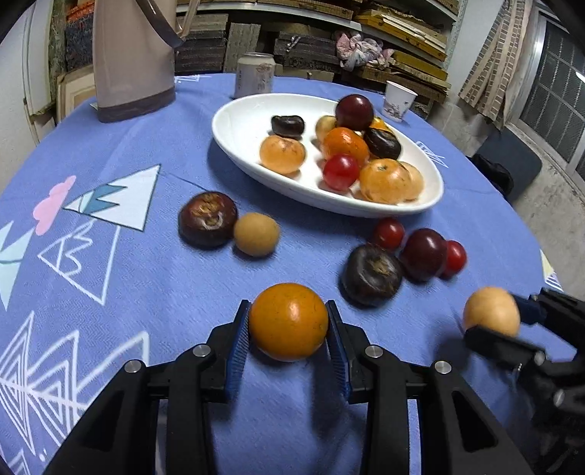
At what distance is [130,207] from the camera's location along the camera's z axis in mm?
161

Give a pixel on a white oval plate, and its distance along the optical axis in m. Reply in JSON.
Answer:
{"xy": [242, 120], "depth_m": 0.248}

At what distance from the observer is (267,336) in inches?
3.63

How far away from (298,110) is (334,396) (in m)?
0.339

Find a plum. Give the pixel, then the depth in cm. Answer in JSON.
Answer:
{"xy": [424, 254], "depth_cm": 14.8}

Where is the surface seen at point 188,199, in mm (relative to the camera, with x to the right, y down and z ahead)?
(-84, -31, 176)

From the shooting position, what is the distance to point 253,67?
11.82 inches

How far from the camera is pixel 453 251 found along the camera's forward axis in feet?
0.529

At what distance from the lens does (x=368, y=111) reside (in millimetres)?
200

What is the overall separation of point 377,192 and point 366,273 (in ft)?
0.250

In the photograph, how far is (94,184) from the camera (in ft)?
0.558

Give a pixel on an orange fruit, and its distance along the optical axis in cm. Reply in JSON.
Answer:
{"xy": [288, 321], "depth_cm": 9.2}

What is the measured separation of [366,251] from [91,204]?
0.232m

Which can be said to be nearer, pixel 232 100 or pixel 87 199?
pixel 87 199

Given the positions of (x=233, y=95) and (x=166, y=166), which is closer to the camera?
(x=166, y=166)

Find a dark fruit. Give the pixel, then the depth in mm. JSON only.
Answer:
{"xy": [208, 219], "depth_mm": 142}

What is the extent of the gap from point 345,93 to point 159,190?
1.777 feet

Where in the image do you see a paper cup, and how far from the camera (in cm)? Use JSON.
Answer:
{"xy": [399, 101], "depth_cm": 41.7}

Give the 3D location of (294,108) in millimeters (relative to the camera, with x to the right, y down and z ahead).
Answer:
(3, -187, 306)

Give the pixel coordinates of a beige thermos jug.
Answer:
(134, 51)

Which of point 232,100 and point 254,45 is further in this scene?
point 254,45

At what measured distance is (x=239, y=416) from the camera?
88mm

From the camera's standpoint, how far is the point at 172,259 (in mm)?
139
